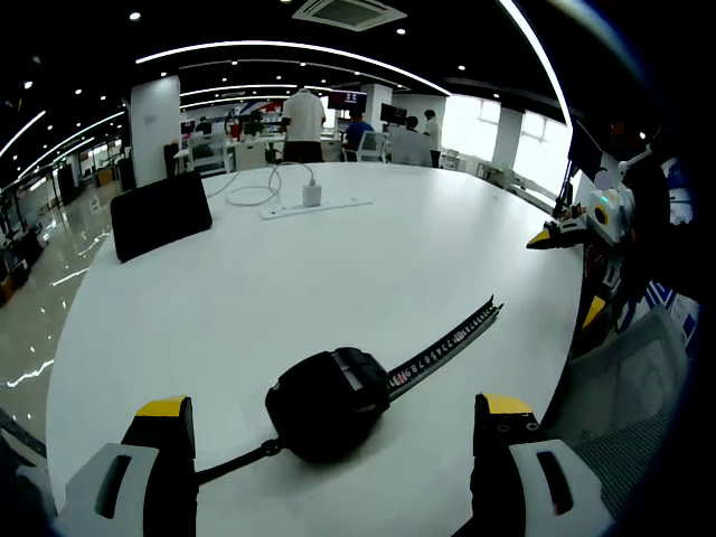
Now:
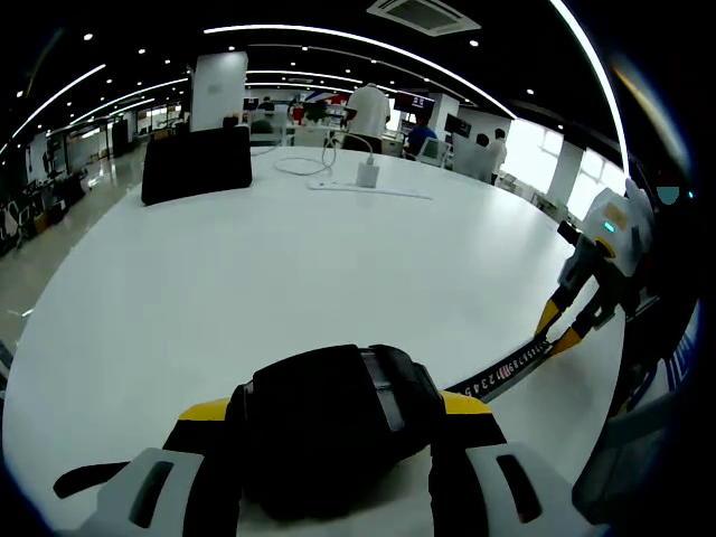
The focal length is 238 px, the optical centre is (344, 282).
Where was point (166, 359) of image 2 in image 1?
[196, 391]
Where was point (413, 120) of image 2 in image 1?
[348, 116]
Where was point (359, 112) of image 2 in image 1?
[295, 119]
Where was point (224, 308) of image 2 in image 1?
[227, 341]
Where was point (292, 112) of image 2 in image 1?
[229, 129]
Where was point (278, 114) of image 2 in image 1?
[216, 136]
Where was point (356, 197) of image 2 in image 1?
[306, 218]
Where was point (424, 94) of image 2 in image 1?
[356, 88]
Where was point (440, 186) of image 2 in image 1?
[381, 185]
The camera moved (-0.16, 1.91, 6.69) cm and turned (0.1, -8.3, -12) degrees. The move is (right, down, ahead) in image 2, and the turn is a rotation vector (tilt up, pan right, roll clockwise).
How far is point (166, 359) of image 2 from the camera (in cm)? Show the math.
Same point in image 1: (196, 391)
Lens distortion: too large to triangulate
Depth by eye ≈ 13.4 cm
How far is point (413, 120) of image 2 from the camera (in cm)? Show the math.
Same point in image 1: (348, 116)
Lens distortion: too large to triangulate
Depth by eye ≈ 304.2 cm
